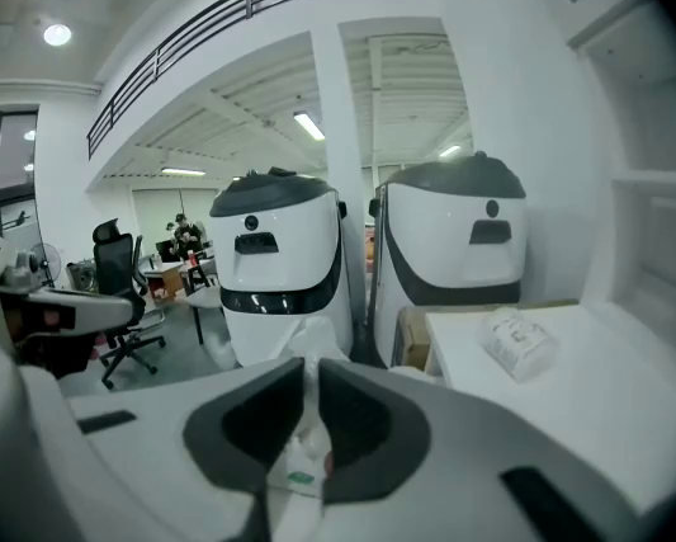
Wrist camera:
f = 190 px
> The surface at column 275, row 255 is less than 0.4 m from camera, true?
no
> Could you work out the distance between the surface at column 275, row 255 and the surface at column 392, row 98? Use meters. Just the number.
3.13
> 4 m — is the surface at column 174, row 273 closer than that to the camera?
yes
> Where along the depth axis is the surface at column 392, row 98, counting from the camera? Use meters. Just the number.
2.22
